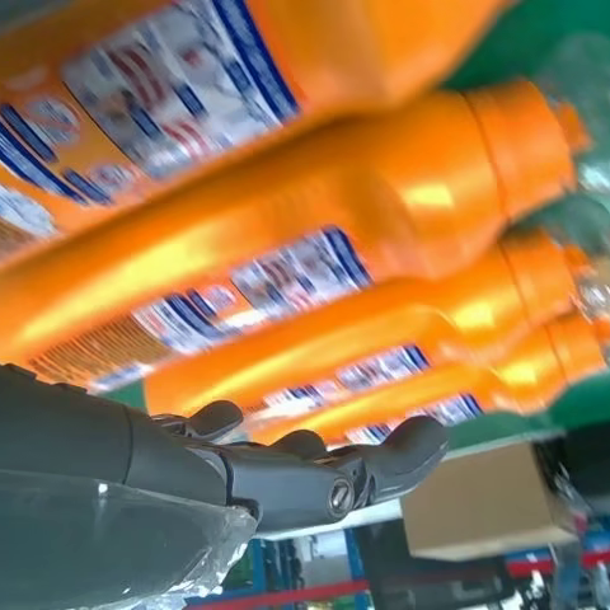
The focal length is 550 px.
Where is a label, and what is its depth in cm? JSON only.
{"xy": [174, 89], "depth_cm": 15.9}
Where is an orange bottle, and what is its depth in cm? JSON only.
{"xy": [470, 386], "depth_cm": 40.7}
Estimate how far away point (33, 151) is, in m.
0.166
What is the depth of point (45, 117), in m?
0.158
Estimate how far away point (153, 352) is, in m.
0.284
